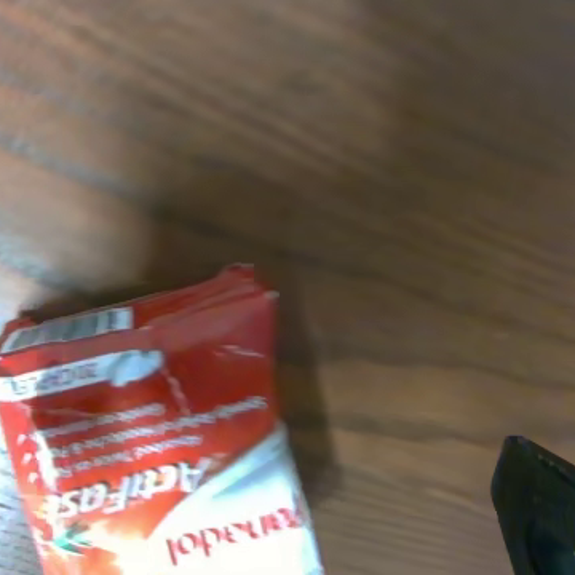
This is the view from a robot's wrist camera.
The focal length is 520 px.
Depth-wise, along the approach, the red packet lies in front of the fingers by 2.3 cm.
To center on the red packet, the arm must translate left.
